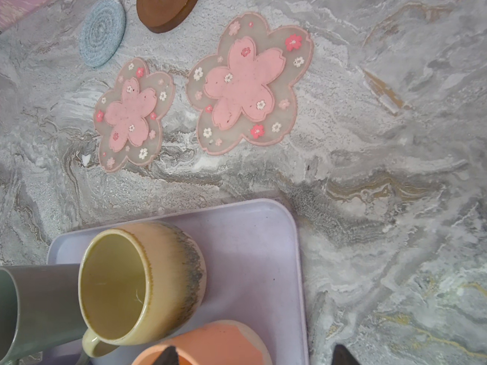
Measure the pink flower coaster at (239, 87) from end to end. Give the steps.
Actual span: about 14.4 cm
Opposite edges: (228, 150), (263, 17)
Span in the image = sqrt((263 - 228)^2 + (150 - 17)^2) = 138 px
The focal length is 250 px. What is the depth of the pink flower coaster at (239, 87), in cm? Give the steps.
Depth = focal length * actual span / span in the image = 250 * 14.4 / 138 = 26.1 cm
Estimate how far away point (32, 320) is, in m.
0.220
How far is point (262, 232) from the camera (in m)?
0.250
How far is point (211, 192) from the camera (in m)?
0.285
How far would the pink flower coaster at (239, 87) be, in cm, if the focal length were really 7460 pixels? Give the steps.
Depth = focal length * actual span / span in the image = 7460 * 14.4 / 138 = 778.4 cm
